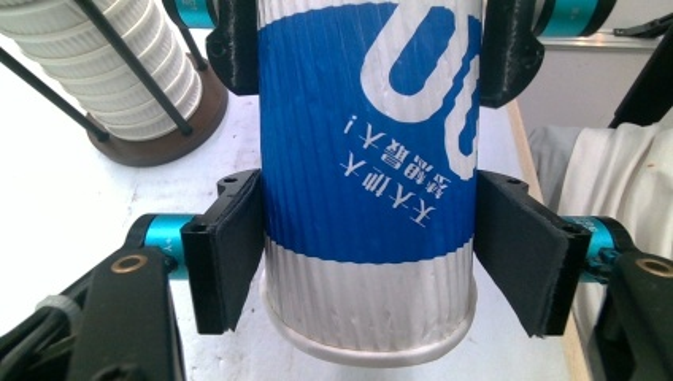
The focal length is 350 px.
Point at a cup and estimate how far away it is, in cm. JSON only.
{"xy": [369, 159], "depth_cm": 7.0}
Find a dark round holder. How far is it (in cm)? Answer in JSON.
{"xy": [162, 135], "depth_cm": 24.4}
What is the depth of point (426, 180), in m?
0.072
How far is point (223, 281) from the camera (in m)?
0.067
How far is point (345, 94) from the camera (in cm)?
6.9
